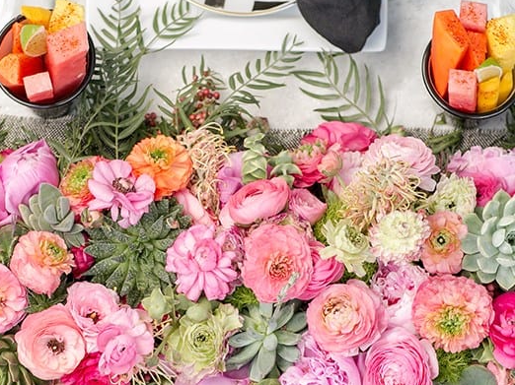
Give your best guess for how wide the pink garden rose near 346,317 is. Round it. Don't use digits. Six centimetres.
The coral colored flower near 452,312 — how wide is it in reality? Round it. Don't use digits. Six centimetres.
How far away does the pink garden rose near 346,317 sit from the point where this was shot? Round it. Don't use digits. One hundred fourteen centimetres.
how far apart the pink ranunculus flower near 400,373 and the pink garden rose near 346,317
Round it. Don't use digits. Six centimetres.
